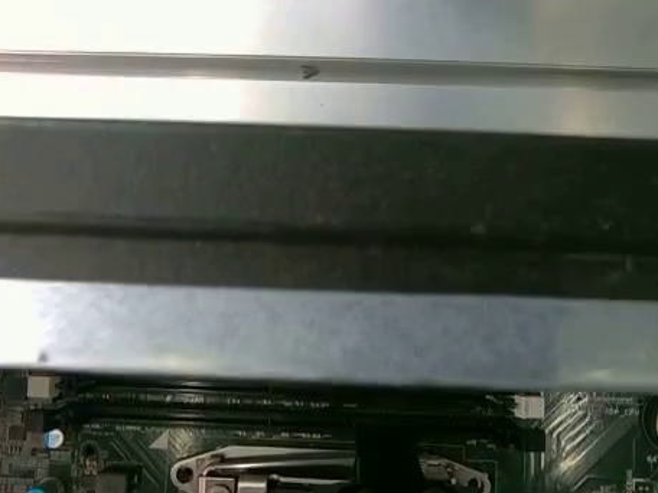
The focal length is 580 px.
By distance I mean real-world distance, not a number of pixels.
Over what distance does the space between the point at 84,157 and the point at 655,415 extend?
0.636 feet

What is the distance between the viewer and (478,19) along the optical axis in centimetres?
21.8

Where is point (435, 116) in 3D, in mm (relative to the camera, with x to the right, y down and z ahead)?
(42, -51, 222)

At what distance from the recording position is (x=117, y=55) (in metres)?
0.227

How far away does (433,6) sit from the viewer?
0.722 ft

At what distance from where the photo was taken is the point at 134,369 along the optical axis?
0.042m

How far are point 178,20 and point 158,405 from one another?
145 millimetres

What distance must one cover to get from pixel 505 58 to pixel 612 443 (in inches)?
5.63

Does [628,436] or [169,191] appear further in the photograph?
[628,436]

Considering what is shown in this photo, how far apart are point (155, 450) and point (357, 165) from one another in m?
0.175

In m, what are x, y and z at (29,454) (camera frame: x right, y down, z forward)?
(-0.098, 0.068, 0.191)

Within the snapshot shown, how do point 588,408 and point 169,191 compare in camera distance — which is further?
point 588,408

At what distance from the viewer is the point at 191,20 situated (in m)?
0.225

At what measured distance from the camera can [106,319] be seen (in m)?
0.042

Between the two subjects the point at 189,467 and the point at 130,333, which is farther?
the point at 189,467

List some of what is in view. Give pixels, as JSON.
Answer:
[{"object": "case wall", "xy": [355, 209]}]

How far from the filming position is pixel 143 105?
0.227 meters

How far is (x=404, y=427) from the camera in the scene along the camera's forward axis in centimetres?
18.5
